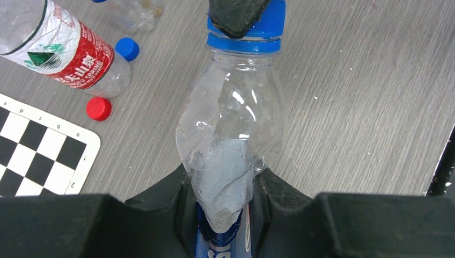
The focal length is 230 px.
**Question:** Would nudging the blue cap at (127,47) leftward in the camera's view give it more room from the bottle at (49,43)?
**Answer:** No.

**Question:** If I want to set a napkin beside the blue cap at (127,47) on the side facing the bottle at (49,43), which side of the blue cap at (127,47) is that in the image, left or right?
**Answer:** Left.

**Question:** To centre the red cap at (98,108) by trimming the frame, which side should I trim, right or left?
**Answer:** Right.

